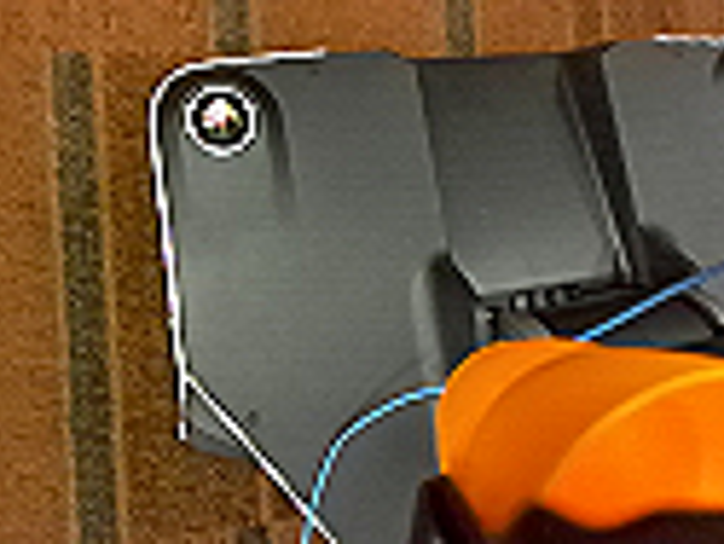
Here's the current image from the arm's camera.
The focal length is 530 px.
Of the point at column 576, row 159 and the point at column 199, row 408, which is a longer way from the camera?
point at column 576, row 159
depth from camera for the point at column 89, row 402
In millimetres, please. Leave out the unit.
656
How far does the point at column 37, row 517 lie from the point of view of this shot? In millimetres, please. Leave out the unit.
645
When you look at this picture and think about how far things are from the camera, which would you say is nearer, the point at column 66, row 483 or the point at column 495, row 425?
point at column 495, row 425
Tell me how far into the scene the point at column 651, row 182 sits, measured from the camera. In millimetres, please. Leave out the unit.
509
How far does the point at column 37, row 517 sit from the point at column 651, row 182? In millimetres, please. Leave out the unit.
794
